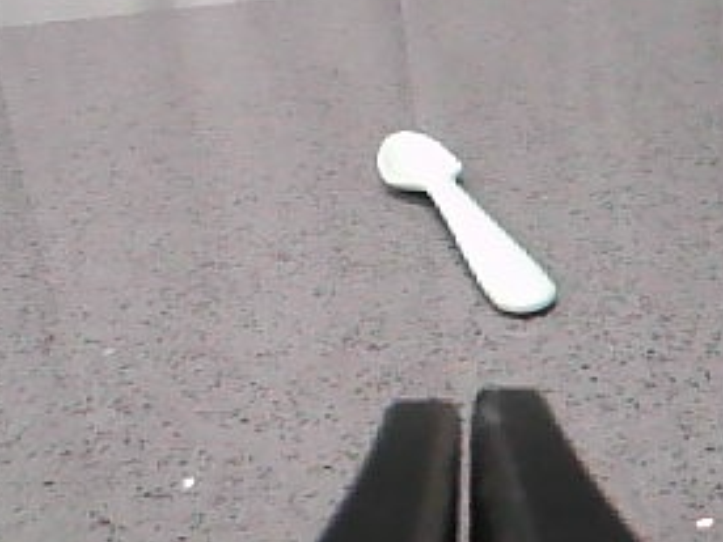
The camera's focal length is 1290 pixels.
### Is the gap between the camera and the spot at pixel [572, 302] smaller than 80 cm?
yes

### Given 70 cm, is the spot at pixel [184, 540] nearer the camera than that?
yes

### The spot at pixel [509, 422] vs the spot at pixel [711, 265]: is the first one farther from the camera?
no

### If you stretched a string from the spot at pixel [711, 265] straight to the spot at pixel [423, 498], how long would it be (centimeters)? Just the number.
36.1

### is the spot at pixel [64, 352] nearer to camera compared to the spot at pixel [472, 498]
no

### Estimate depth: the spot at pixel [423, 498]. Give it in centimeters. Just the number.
9.7

